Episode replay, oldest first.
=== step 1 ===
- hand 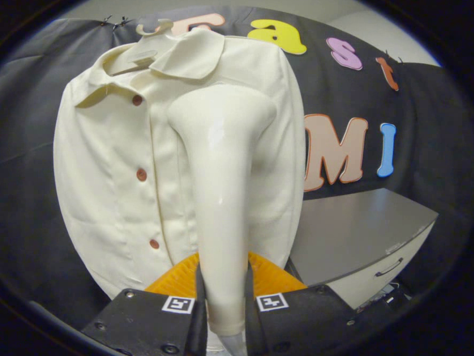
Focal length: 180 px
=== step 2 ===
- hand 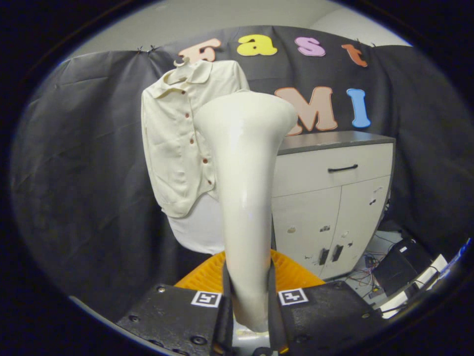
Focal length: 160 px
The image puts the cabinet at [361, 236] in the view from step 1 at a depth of 27.2 centimeters.
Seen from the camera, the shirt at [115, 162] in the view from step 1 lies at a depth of 17.4 centimeters.
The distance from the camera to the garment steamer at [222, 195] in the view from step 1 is 10.2 centimeters.
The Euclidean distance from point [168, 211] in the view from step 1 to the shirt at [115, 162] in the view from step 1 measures 9.6 centimeters.
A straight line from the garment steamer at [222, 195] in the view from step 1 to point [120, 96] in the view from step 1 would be 19.2 centimeters long.
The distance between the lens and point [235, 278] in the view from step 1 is 9.5 centimeters.
